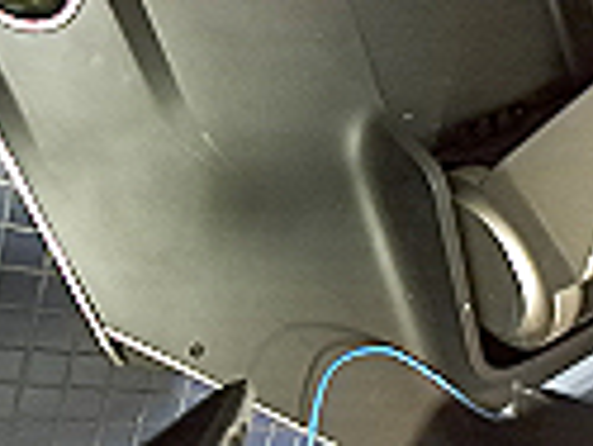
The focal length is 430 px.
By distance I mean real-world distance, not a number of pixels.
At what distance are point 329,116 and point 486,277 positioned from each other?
140 millimetres

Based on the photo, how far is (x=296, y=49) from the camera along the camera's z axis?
26.0 cm

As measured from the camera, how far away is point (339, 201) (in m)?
0.278

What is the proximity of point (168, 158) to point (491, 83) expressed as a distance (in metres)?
0.247

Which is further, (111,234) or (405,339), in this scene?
(405,339)

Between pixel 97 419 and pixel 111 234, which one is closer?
pixel 111 234

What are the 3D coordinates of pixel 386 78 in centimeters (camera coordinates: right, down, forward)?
(6.4, -10.3, 30.3)

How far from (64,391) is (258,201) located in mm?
455

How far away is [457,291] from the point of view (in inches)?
10.76

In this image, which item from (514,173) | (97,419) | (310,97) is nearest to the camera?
(514,173)

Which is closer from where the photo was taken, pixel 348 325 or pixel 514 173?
pixel 514 173

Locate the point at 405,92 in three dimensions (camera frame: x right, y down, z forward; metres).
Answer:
(0.079, -0.095, 0.308)

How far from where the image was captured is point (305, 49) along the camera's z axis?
0.261m

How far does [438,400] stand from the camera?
32.3 cm

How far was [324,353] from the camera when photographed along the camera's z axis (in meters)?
0.290

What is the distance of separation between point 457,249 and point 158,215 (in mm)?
184

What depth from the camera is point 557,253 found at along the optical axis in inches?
8.29

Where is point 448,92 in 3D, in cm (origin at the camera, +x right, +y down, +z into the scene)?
(11.4, -9.8, 31.8)

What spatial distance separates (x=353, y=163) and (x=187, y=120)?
10.5cm

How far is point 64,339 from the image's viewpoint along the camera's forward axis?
0.529 meters

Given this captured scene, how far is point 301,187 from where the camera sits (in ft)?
0.892

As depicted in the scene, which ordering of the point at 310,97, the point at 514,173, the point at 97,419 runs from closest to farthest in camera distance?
the point at 514,173
the point at 310,97
the point at 97,419

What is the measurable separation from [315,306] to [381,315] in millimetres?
50
